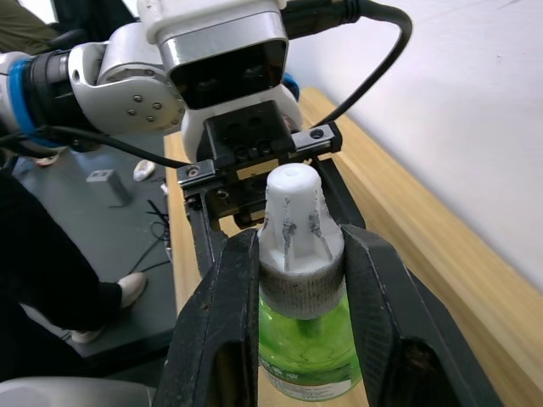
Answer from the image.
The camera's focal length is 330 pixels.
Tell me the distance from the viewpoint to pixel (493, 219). Approximately 30.2 centimetres.
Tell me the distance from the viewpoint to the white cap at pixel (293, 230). Approximately 8.6 centimetres.
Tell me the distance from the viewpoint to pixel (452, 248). Approximately 29.7 centimetres.
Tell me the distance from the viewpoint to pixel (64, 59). Approximately 19.8 centimetres.
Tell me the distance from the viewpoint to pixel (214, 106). Approximately 15.1 centimetres.
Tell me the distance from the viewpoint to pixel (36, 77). Approximately 19.5 centimetres.
